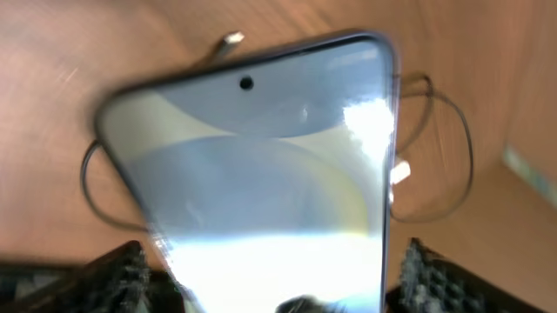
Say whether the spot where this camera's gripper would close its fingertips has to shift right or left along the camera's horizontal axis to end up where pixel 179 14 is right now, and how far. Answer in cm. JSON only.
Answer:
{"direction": "left", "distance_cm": 8.1}

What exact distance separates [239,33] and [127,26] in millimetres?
93

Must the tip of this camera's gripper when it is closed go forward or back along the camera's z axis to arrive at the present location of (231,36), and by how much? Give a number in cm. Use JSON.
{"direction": "forward", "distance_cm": 16.6}

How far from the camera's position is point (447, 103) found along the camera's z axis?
49.0cm

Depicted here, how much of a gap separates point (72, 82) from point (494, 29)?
1.688 ft

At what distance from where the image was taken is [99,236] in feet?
1.31

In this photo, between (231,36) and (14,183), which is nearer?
(231,36)

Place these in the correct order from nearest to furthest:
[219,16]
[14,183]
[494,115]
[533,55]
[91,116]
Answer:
[219,16] < [91,116] < [14,183] < [533,55] < [494,115]

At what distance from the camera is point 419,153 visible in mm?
593

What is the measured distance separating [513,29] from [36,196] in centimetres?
65.7

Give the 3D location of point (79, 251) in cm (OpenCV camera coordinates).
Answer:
(-29.2, 13.8, 40.9)

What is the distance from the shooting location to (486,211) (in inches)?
31.95

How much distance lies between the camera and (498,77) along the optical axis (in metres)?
0.49

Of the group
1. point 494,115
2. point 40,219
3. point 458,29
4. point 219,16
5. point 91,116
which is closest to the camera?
point 219,16

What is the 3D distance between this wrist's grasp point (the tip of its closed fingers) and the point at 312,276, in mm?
22

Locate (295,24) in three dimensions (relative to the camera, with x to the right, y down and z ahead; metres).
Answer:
(0.016, -0.130, 0.276)

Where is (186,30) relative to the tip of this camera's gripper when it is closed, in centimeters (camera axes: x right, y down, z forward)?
(-7.9, -14.3, 14.8)

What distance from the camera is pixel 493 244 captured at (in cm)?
77.5

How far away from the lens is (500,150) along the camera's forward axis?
2.530 feet

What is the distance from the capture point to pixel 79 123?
268 mm

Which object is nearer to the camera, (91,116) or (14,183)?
(91,116)

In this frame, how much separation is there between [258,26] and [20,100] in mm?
213

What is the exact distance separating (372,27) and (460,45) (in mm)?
170

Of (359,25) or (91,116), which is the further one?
(359,25)

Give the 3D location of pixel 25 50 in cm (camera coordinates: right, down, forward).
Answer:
(-19.1, -8.0, 21.1)

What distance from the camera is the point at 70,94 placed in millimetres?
246

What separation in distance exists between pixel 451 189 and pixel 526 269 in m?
0.26
